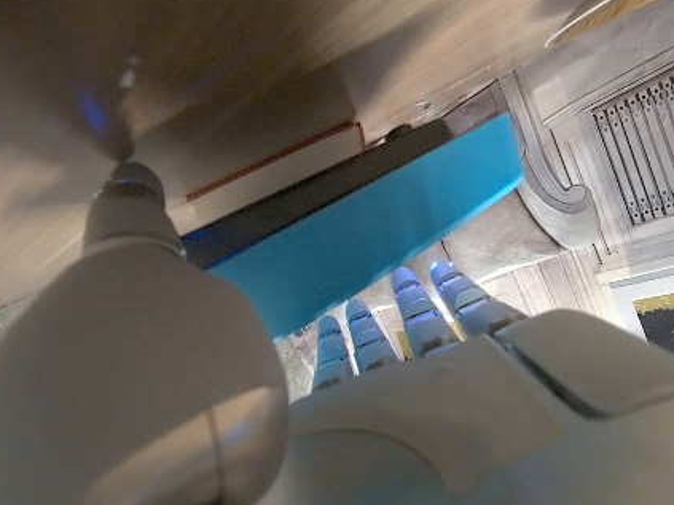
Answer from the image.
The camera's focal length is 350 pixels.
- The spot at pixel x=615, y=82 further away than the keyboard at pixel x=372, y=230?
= Yes
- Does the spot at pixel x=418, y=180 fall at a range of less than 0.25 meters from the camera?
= Yes
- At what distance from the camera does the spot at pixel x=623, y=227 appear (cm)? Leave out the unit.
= 59.7
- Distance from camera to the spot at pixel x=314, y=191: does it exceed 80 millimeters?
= Yes
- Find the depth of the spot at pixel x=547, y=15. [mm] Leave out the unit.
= 245
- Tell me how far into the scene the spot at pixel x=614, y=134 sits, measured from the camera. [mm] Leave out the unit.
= 572
